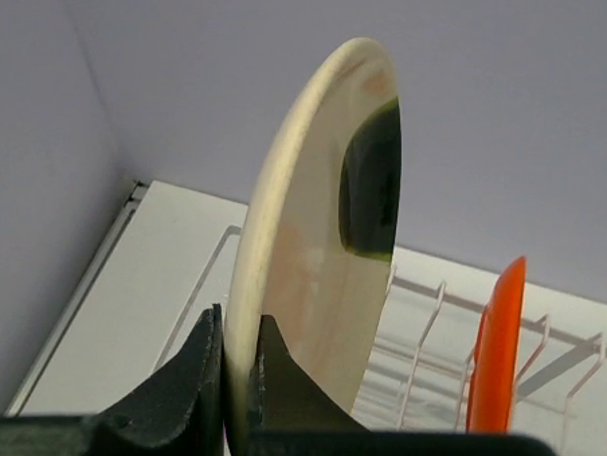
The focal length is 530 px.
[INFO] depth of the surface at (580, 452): 22.9 in.
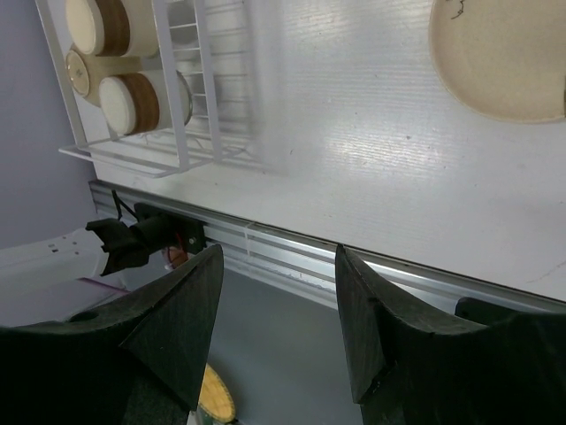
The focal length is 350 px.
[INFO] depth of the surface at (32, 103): 27.3 in.
